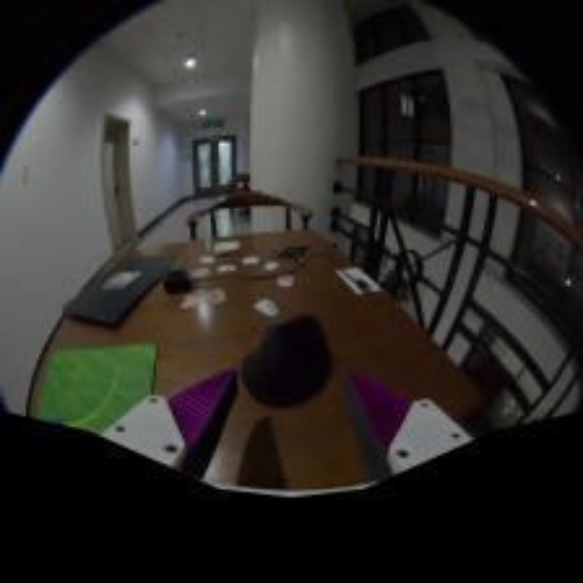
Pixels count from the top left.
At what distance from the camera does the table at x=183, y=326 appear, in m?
Around 0.33 metres.

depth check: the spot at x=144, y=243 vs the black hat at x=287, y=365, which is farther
The spot at x=144, y=243.

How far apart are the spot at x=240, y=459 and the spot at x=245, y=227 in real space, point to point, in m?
Around 3.70 metres.

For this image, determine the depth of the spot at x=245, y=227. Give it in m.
Around 3.60 metres.

